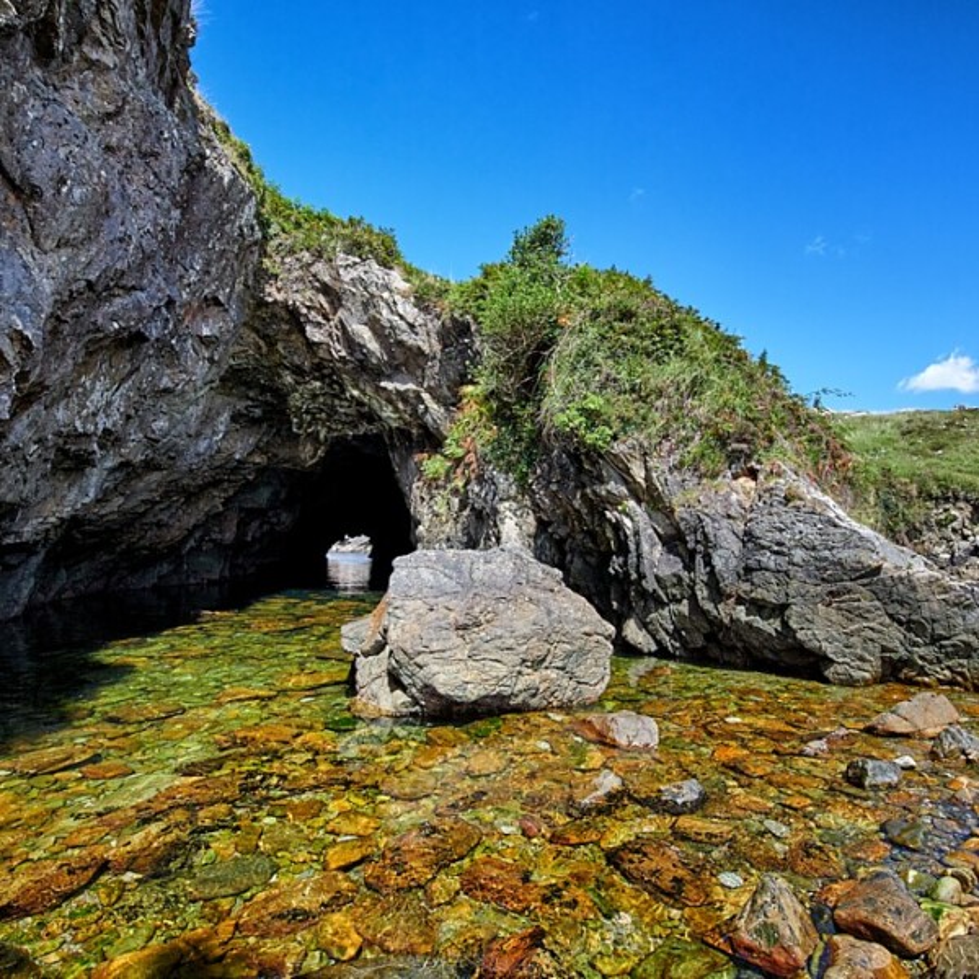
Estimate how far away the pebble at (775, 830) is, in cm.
485.2
